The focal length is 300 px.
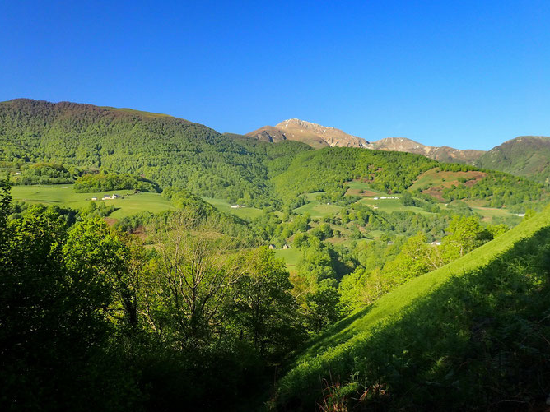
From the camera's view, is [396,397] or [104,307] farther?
[104,307]

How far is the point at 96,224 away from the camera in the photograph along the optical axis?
26.6 metres

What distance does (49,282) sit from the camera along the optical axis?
1381 centimetres

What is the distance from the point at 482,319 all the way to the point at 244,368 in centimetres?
1736

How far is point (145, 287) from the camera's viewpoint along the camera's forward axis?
25348mm

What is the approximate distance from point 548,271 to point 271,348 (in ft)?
87.5

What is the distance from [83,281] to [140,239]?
43.0 ft

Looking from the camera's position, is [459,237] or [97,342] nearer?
[97,342]

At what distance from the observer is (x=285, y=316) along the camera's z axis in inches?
1293

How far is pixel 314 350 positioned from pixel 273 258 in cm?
2025

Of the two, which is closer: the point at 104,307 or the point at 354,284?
the point at 104,307

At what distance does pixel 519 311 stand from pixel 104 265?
23735mm

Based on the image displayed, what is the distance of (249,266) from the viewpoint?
2834cm

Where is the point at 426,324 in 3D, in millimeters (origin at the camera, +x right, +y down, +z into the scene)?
(5711, 4485, 10892)

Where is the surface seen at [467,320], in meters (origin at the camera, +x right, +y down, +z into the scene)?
(6.39, 3.81, 9.52)

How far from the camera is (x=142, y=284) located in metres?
25.1

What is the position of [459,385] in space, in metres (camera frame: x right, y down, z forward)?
(4.27, 4.17, 6.65)

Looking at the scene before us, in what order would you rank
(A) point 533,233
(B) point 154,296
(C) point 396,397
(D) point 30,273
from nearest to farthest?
1. (C) point 396,397
2. (D) point 30,273
3. (A) point 533,233
4. (B) point 154,296

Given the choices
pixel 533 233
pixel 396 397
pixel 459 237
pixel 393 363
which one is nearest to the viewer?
pixel 396 397

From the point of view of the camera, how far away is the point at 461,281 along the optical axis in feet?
44.6

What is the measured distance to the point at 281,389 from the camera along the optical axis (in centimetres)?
1345

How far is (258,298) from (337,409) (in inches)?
974

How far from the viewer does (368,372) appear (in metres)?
9.44
